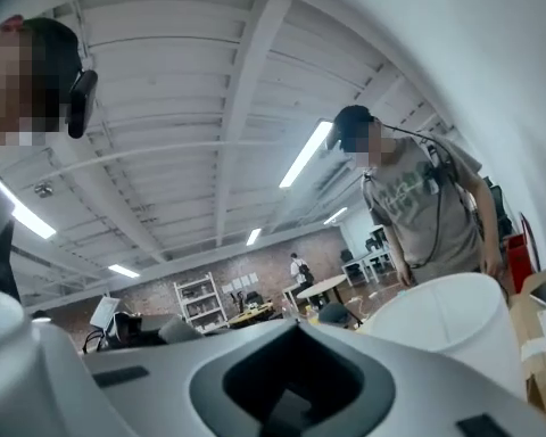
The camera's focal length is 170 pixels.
the surface at (230, 220) observed depth: 15.0 feet
camera-nearest of the surface at (257, 150) and the surface at (178, 227): the surface at (257, 150)
camera proximity the surface at (228, 98) vs the surface at (251, 208): the surface at (228, 98)
distance the surface at (178, 227) to the surface at (323, 88): 12.6 feet
camera-to-surface at (323, 88) distance: 6.0 feet
